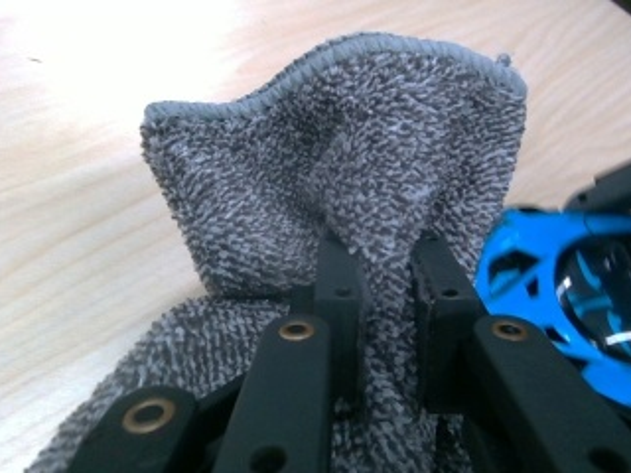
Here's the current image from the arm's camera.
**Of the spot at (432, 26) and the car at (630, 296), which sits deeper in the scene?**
spot at (432, 26)

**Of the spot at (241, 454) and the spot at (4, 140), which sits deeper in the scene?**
spot at (4, 140)

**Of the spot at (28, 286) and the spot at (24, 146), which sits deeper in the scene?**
spot at (24, 146)

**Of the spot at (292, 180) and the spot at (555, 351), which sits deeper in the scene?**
spot at (292, 180)

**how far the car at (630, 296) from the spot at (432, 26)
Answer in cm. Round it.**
25

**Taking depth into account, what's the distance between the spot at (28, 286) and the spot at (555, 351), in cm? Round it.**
17

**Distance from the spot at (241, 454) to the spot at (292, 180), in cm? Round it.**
7

